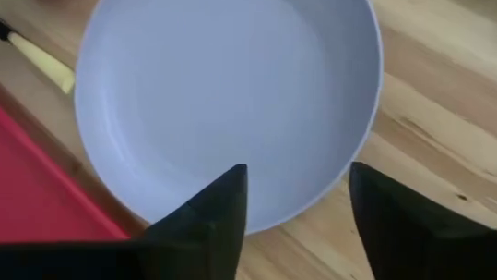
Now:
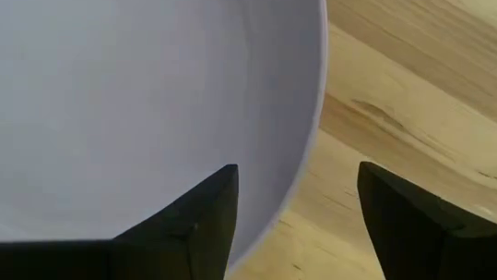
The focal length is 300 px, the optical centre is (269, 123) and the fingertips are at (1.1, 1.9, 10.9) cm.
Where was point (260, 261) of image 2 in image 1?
[321, 216]
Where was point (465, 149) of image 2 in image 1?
[474, 154]
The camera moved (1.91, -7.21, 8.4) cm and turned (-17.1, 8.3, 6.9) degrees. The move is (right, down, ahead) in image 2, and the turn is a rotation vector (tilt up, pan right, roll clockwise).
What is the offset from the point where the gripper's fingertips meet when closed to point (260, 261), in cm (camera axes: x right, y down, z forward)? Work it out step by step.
Match in image 1: (321, 216)
Lens distortion: small
With the camera's turn undone = (321, 216) rotated by (17.1, -8.3, -6.9) degrees = (280, 119)
Shift in y = 119 − 261 = -142 px
Pixels from centre = 119 − 123 = -4 px
Depth = (focal length × move down − pixels from centre × move ahead) ÷ shift = (300 × (-7.21) − (-4) × 8.4) ÷ (-142) = (-2163 − (-33.6)) ÷ (-142) = -2129.4 ÷ (-142) = 15.0 cm
Right of the camera = (x − centre x) × depth ÷ focal length = (260 − 269) × 15.0 ÷ 300 = -0.5 cm
Down from the camera = (y − centre y) × depth ÷ focal length = (261 − 123) × 15.0 ÷ 300 = 6.9 cm
From the fingertips = (right, down, depth) − fingertips = (-0.5, 6.9, 15.0) − (1.1, 1.9, 10.9) = (-1.6, 5.0, 4.1) cm
Would closing now pinch that exact spot? no
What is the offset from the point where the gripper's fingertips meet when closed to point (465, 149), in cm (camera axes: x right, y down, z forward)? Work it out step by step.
Match in image 1: (474, 154)
Lens distortion: small
With the camera's turn undone = (474, 154) rotated by (17.1, -8.3, -6.9) degrees = (416, 44)
Shift in y = 44 − 149 = -105 px
Pixels from centre = 44 − 123 = -79 px
Depth = (focal length × move down − pixels from centre × move ahead) ÷ shift = (300 × (-7.21) − (-79) × 8.4) ÷ (-105) = (-2163 − (-663.6)) ÷ (-105) = -1499.4 ÷ (-105) = 14.3 cm
Right of the camera ≈ 9.5 cm
Down from the camera ≈ 1.2 cm
From the fingertips = (right, down, depth) − fingertips = (9.5, 1.2, 14.3) − (1.1, 1.9, 10.9) = (8.4, -0.7, 3.4) cm
Would closing now pinch that exact spot? no
